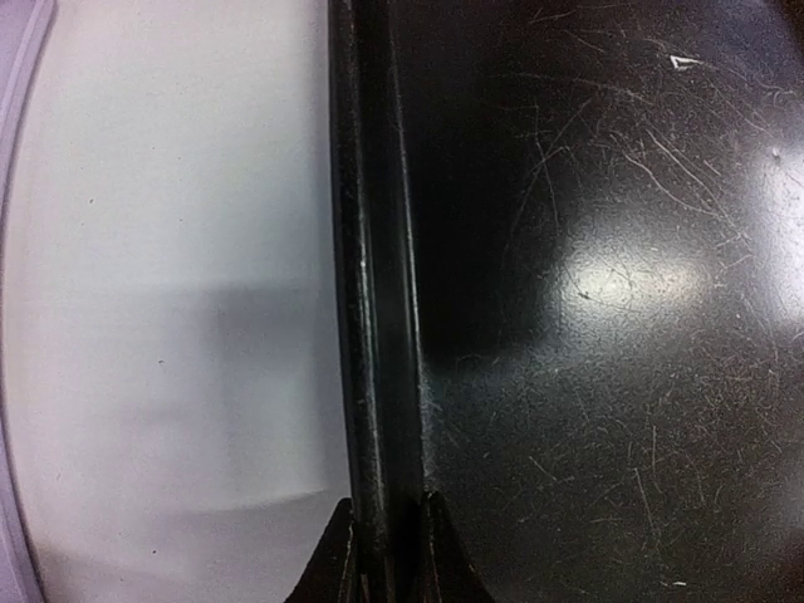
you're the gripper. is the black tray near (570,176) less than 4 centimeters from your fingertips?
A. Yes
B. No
B.
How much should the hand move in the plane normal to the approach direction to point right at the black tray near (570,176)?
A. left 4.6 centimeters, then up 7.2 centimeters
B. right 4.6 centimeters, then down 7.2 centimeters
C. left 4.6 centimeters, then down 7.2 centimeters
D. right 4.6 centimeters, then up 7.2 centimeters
D.
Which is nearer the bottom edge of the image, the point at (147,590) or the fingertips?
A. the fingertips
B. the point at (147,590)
B.
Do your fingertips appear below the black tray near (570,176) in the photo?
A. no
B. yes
B.
